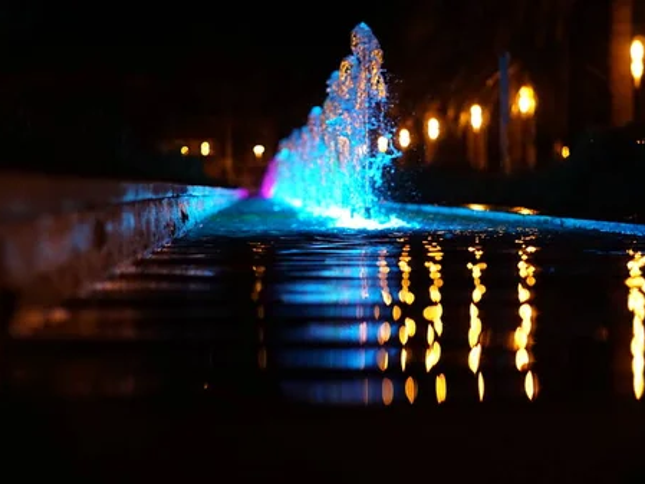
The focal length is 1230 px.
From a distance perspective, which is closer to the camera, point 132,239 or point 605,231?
point 132,239

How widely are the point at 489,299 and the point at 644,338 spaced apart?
2.63 meters

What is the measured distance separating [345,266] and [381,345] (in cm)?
644

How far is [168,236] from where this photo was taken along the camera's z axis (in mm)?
20415

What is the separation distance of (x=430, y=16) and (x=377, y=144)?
12287 millimetres

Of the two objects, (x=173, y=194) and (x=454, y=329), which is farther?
(x=173, y=194)

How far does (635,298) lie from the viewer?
10.9 m

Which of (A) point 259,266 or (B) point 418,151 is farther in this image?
(B) point 418,151

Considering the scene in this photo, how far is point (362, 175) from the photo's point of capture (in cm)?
3298

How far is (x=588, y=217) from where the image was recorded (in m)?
24.7

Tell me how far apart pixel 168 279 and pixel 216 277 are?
58 centimetres

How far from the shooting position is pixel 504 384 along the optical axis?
6902 mm

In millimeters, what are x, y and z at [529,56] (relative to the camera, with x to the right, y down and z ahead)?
(8068, -7228, 47908)

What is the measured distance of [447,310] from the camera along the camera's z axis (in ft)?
33.3

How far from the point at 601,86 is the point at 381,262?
37356mm

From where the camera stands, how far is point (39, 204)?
33.5 feet

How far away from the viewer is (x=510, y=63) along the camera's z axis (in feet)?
164

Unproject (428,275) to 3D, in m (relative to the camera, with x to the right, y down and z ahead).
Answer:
(1.17, 0.36, 13.56)

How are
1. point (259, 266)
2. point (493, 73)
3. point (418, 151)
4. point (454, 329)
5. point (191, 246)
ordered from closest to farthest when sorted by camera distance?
point (454, 329)
point (259, 266)
point (191, 246)
point (493, 73)
point (418, 151)

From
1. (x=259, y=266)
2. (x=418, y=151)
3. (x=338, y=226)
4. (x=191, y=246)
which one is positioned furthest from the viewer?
(x=418, y=151)

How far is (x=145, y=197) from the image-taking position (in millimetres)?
17226

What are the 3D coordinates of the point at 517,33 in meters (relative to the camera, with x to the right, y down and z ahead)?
(6.78, -7.23, 42.65)

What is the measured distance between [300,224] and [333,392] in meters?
21.5
